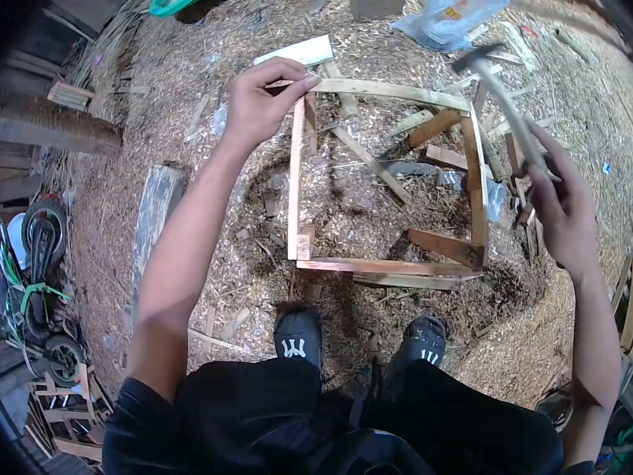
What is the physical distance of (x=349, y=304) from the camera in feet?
1.73

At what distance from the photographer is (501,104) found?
0.15 metres

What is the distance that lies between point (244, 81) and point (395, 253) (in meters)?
0.42

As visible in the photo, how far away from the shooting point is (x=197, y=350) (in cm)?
62.4

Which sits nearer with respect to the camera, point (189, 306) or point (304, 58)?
point (189, 306)

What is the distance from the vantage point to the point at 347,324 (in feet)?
1.73

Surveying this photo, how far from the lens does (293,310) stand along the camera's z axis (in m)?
0.54

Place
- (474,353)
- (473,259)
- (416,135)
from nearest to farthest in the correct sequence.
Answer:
(473,259)
(416,135)
(474,353)

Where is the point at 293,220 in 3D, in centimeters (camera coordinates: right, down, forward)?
(-2.7, -2.0, 27.4)

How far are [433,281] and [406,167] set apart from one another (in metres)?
0.25

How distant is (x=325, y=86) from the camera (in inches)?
10.30

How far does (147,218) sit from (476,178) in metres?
0.70

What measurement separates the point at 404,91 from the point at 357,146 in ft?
0.75

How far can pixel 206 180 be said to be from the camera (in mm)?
258

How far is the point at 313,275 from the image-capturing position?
20.66 inches

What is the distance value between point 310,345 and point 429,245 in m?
0.33

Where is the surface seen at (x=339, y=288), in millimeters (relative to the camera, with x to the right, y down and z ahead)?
(51, 112, 527)

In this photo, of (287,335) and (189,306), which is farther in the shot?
(287,335)

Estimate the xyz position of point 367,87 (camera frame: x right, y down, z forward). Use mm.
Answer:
(60, -187, 256)

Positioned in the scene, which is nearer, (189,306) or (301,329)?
(189,306)

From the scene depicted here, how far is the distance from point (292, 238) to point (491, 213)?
0.40 meters

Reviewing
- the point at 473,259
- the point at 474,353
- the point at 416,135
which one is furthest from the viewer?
the point at 474,353

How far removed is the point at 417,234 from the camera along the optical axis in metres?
0.45
